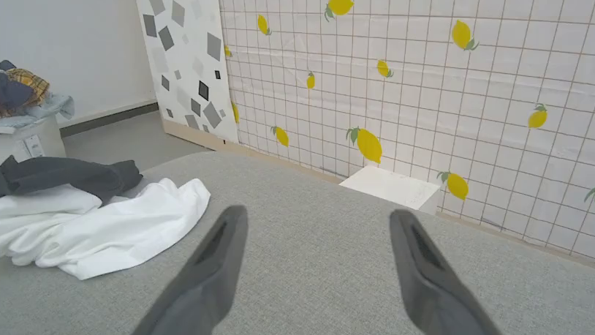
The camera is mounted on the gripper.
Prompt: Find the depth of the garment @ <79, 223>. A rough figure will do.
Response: 0.35m

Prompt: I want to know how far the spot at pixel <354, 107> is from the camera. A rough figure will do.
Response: 1.01m

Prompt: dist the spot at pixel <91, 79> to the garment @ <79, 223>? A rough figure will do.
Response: 1.79m

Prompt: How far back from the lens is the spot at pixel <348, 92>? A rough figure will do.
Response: 1.01m

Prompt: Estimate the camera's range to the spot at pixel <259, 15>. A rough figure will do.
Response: 1.11m

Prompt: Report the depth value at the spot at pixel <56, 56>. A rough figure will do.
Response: 1.72m

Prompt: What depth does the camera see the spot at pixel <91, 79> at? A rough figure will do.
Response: 1.86m

